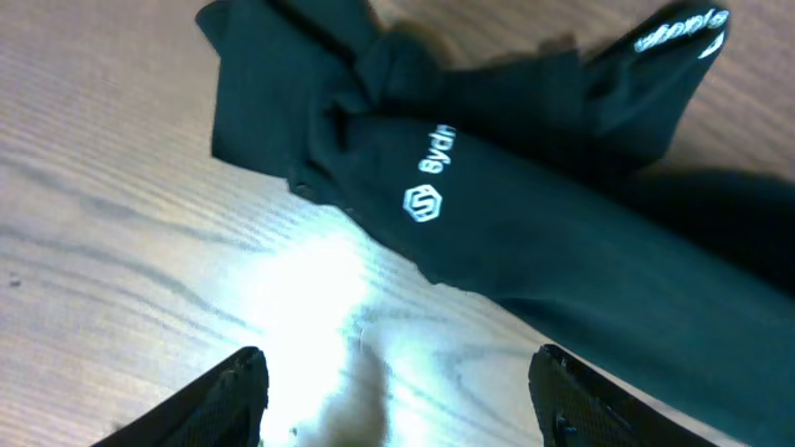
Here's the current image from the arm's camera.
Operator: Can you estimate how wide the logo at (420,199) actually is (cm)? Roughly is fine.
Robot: 2 centimetres
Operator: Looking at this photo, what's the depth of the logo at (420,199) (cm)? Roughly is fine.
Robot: 25 centimetres
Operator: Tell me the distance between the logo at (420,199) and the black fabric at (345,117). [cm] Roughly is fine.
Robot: 8 centimetres
